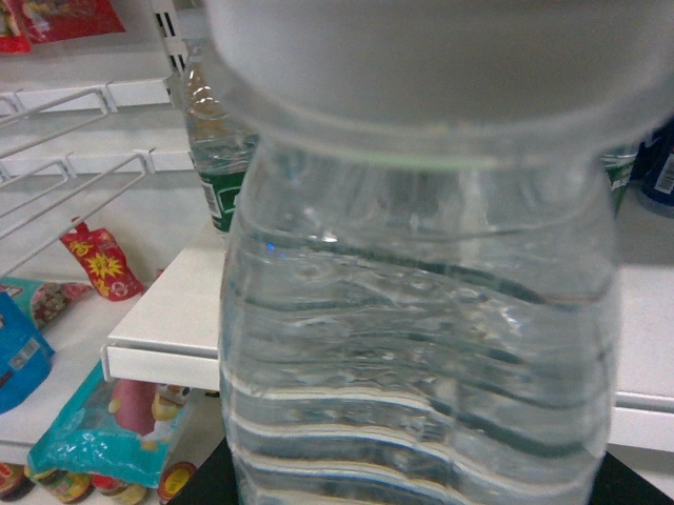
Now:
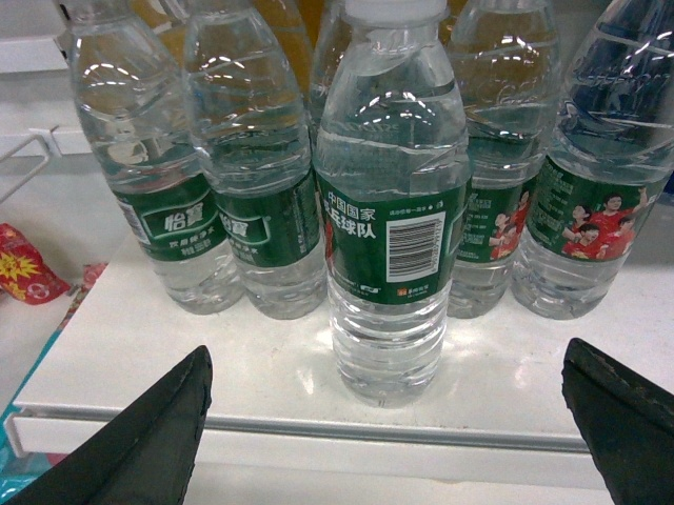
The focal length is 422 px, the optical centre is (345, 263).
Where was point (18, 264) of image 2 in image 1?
[107, 264]
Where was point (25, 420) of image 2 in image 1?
[116, 349]
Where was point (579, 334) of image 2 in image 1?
hidden
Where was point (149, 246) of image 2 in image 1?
[220, 220]
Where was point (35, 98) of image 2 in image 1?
[141, 126]
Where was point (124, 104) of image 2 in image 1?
[217, 109]
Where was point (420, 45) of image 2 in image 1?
moved
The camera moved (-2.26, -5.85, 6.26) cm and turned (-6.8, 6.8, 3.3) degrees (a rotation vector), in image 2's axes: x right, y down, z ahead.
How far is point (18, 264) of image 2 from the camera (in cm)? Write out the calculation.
In image 1: (107, 264)
Lens distortion: small
Without the rotation = (107, 264) rotated by (6.8, -6.8, -3.3) degrees = (33, 228)
Shift in y = 228 - 264 = -36 px
Pixels from centre = 228 - 263 = -35 px
Depth = (focal length * move down - pixels from centre * move ahead) / shift = (422 * (-5.85) - (-35) * 6.26) / (-36) = (-2468.7 - (-219.1)) / (-36) = -2249.6 / (-36) = 62.5 cm
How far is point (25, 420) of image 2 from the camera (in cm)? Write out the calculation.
In image 1: (116, 349)
Lens distortion: small
Without the rotation = (116, 349) rotated by (6.8, -6.8, -3.3) degrees = (56, 317)
Shift in y = 317 - 420 = -103 px
Pixels from centre = 317 - 263 = 54 px
Depth = (focal length * move down - pixels from centre * move ahead) / shift = (422 * (-5.85) - 54 * 6.26) / (-103) = (-2468.7 - 338.04) / (-103) = -2806.74 / (-103) = 27.2 cm
